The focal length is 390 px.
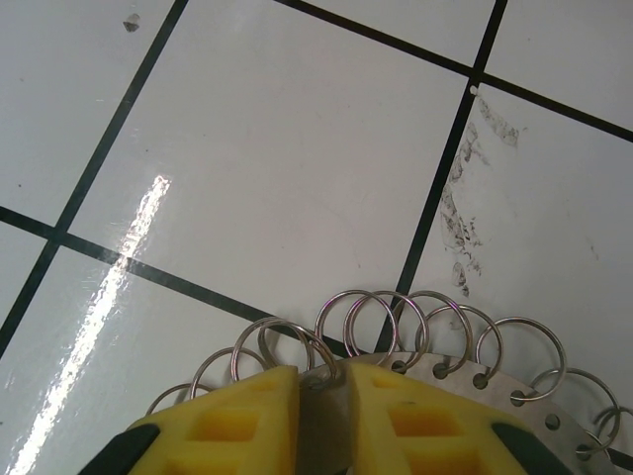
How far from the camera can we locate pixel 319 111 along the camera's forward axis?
12.4 cm

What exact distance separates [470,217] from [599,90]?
66 mm

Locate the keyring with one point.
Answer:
[475, 380]

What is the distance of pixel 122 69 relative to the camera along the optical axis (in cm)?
12.2

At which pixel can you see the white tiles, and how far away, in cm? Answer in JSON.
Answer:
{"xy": [248, 148], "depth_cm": 12.1}

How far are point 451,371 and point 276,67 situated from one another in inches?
4.22

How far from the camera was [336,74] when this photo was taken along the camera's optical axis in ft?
0.416

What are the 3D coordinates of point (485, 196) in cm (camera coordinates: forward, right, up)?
(12.3, 5.3, 1.4)

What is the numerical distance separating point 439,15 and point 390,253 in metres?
0.085

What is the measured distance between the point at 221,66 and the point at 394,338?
0.100m

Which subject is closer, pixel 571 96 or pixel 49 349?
pixel 49 349

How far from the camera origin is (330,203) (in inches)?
4.70

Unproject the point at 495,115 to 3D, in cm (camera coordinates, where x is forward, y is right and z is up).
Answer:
(12.8, 5.9, 4.2)

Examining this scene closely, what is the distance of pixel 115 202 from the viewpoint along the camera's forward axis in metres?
0.115

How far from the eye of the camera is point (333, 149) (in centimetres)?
12.2

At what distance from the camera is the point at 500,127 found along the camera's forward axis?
127mm

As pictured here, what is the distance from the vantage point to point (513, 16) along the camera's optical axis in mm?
135
